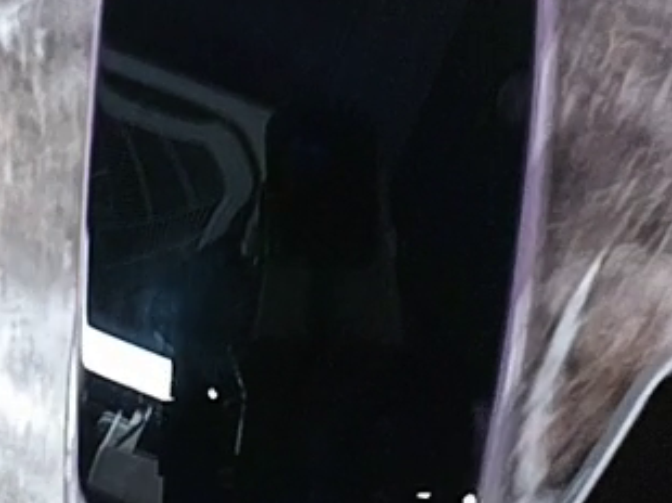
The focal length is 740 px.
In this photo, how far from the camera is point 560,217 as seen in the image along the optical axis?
13.1 centimetres

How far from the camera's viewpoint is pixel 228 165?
11.7cm

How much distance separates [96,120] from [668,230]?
104 millimetres

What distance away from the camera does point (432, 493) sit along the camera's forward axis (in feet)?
0.41

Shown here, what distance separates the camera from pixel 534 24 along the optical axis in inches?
4.66

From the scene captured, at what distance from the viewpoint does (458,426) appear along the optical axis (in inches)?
4.90

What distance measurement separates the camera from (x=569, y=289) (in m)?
0.13

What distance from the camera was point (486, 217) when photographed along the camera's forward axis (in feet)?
0.39

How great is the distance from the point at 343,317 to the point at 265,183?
2.5 centimetres

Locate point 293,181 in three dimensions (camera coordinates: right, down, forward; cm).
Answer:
(-0.7, -1.1, 11.7)

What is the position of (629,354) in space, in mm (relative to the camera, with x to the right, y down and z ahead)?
(55, 18, 131)

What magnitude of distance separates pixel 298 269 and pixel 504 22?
2.09 inches

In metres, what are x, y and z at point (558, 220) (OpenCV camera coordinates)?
(0.040, -0.006, 0.131)

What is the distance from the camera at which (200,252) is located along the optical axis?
0.392ft

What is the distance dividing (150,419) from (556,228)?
7.9 centimetres

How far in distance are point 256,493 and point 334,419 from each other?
19 millimetres

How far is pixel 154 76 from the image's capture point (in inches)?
4.56

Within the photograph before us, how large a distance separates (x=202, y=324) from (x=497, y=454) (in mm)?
58
